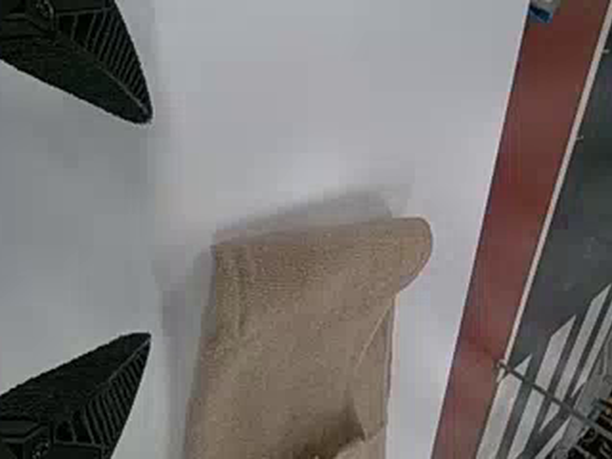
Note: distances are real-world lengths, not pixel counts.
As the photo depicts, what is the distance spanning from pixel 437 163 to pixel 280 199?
171 mm

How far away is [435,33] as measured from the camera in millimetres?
312

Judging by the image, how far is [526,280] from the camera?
2.97 meters

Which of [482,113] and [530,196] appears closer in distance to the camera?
[482,113]

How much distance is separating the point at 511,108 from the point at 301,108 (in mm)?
2034

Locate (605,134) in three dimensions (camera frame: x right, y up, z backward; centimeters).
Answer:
(213.1, 67.5, -286.6)

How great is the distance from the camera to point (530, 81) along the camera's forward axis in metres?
1.98

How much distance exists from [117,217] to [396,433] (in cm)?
48.7

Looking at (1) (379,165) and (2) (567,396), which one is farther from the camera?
(2) (567,396)

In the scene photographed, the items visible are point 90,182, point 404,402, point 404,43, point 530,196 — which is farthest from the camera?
point 530,196

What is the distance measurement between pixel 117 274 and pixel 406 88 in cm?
24.2

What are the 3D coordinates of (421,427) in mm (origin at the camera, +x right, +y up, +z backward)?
(170, -290, -600)

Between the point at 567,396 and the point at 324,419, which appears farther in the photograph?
the point at 567,396

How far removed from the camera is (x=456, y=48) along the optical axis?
0.33 meters

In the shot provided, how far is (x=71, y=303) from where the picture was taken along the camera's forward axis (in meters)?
0.23

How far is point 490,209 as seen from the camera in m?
2.22

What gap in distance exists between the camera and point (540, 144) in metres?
2.29

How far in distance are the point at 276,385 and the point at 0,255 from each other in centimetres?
21.6

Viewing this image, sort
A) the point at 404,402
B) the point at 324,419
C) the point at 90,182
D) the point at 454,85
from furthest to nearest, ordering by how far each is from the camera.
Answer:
the point at 404,402 > the point at 324,419 > the point at 454,85 > the point at 90,182

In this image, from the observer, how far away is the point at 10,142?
0.18 meters

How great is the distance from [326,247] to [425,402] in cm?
39.5

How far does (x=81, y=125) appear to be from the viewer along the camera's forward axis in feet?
0.65

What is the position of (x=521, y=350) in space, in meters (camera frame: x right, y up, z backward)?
(1.846, -1.042, -3.490)
